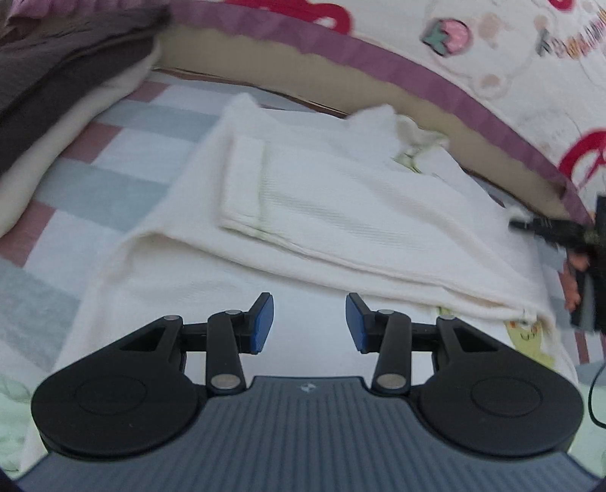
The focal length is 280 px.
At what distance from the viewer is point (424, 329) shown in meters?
0.09

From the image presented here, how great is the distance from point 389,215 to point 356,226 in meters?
0.04

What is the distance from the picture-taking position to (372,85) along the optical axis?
1.238ft

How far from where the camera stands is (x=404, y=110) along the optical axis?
40.4 cm

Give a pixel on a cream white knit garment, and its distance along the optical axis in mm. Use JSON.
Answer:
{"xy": [322, 212], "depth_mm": 232}

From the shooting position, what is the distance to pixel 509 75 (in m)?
0.32

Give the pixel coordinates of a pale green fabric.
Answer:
(11,415)

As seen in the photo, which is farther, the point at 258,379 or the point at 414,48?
the point at 414,48

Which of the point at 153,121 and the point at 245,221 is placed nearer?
the point at 245,221

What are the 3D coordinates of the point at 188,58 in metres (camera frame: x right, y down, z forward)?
(-0.187, -0.282, 0.341)

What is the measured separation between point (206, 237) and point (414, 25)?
39.0cm

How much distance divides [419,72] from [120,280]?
1.483ft

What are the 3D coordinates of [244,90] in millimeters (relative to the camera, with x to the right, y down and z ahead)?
(-95, -219, 362)

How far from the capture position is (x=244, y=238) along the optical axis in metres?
0.20

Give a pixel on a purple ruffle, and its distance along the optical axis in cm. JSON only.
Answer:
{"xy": [378, 56], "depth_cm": 34.0}

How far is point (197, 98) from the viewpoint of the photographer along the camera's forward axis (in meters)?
0.32

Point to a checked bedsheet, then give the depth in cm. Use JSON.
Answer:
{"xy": [124, 124], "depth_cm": 25.7}

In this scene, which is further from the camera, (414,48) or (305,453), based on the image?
(414,48)

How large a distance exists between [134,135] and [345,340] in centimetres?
29.3

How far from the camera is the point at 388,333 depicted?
0.09 metres

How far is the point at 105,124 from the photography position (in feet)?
0.82
